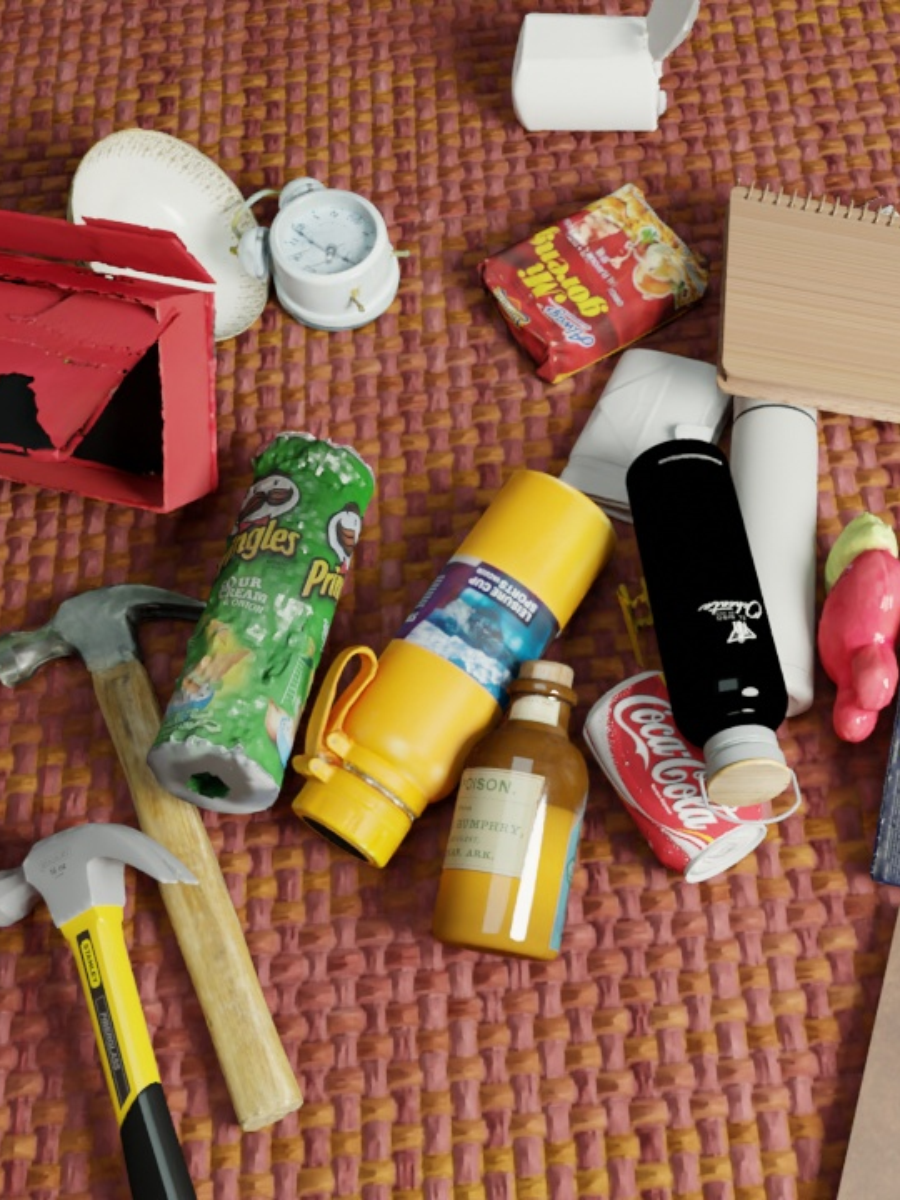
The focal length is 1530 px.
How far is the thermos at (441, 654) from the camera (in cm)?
85.9
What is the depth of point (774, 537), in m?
0.873
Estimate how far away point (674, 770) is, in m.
0.797
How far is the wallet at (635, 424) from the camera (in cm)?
94.6
